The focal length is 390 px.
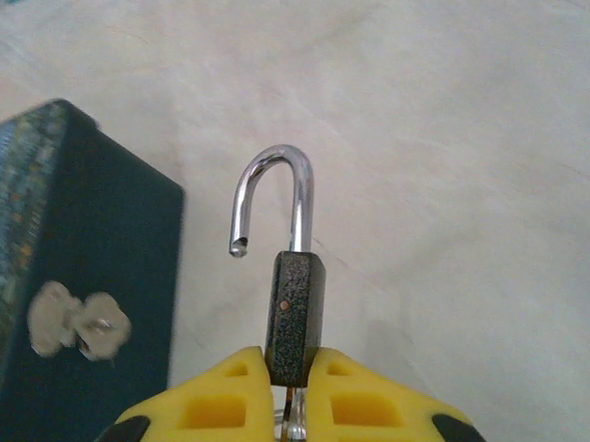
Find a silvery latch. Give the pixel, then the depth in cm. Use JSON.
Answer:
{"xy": [77, 319], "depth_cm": 13.0}

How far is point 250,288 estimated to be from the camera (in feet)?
0.562

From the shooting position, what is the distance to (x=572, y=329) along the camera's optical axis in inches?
4.77

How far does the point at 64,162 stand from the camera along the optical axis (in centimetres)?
13.7

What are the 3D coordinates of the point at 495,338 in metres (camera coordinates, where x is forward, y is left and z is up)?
(0.128, -0.065, -0.038)

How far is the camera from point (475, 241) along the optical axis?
0.465 ft

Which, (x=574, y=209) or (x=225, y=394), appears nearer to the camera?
(x=225, y=394)

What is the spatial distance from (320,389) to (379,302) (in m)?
0.080

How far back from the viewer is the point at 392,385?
7.3cm

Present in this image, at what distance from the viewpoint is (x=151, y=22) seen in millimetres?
291

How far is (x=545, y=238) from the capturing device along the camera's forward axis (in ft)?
0.437

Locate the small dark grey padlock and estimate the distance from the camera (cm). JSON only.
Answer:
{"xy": [296, 314], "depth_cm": 8.9}

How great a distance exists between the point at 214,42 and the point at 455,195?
0.182 metres

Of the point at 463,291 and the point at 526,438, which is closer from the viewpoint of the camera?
the point at 526,438

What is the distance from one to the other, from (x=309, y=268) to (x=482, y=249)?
7.9cm

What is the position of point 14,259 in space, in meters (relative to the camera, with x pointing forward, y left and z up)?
(0.123, 0.091, -0.012)

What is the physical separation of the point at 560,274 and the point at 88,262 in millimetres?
160

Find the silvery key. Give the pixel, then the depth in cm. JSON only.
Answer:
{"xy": [288, 431], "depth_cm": 9.2}

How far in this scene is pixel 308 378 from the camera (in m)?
0.080

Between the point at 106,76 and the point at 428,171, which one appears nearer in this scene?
the point at 428,171
